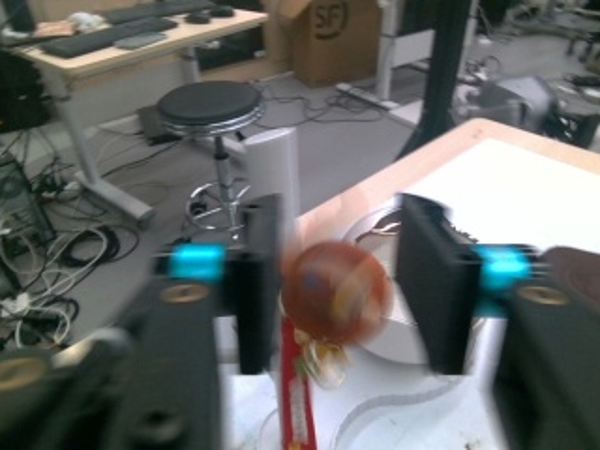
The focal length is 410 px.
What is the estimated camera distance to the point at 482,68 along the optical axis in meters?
2.685

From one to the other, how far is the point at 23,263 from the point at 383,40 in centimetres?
192.1

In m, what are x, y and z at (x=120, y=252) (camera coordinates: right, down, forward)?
(-0.632, 0.096, 1.439)

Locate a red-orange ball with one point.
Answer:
(334, 289)

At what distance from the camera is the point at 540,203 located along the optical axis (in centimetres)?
54.4

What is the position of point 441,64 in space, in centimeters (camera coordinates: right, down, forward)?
(47.6, -54.0, 135.9)

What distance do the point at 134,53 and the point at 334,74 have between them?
5.417 ft

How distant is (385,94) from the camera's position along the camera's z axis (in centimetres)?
227.8

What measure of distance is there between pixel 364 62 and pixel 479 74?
0.736 metres

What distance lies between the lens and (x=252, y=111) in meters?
1.125

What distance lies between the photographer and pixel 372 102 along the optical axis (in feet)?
7.605

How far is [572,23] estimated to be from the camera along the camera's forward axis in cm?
319.8

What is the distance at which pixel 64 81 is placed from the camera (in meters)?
1.422

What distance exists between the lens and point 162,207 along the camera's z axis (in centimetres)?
163.5

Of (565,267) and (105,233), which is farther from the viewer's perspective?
(105,233)

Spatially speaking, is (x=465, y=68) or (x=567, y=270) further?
(x=465, y=68)

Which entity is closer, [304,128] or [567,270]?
[567,270]

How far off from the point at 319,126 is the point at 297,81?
2.241ft
